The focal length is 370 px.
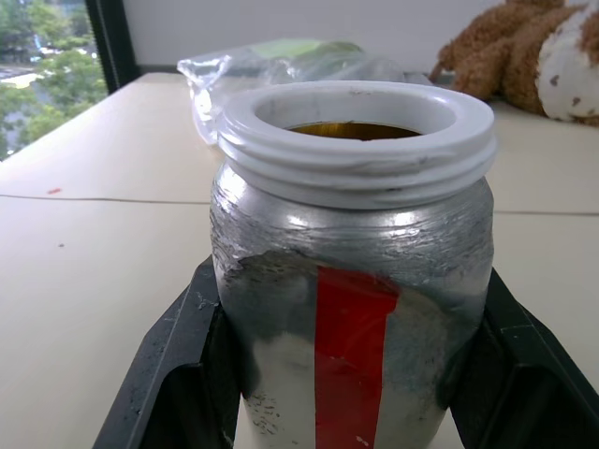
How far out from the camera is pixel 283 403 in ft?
0.22

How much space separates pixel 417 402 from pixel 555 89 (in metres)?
0.41

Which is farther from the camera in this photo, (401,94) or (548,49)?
(548,49)

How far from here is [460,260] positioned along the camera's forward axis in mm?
57

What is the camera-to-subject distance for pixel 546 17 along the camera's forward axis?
0.38m

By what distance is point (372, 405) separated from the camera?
0.06 metres

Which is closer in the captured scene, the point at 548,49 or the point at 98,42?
the point at 548,49

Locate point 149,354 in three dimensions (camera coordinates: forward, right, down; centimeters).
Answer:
(6.0, -2.4, 2.1)

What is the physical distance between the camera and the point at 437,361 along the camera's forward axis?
62mm

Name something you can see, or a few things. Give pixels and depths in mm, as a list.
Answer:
- jar [351,263]: 54 mm

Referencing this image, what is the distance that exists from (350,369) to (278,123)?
0.04 meters

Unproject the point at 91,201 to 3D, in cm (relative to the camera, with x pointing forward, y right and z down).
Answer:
(24.5, -13.9, -1.6)

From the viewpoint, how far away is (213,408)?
6.2cm

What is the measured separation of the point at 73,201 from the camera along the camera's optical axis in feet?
0.80

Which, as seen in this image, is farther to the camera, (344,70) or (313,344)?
(344,70)

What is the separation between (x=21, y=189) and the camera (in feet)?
0.84

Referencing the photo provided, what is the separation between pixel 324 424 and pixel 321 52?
14.33 inches

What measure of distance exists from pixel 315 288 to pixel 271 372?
0.066 ft
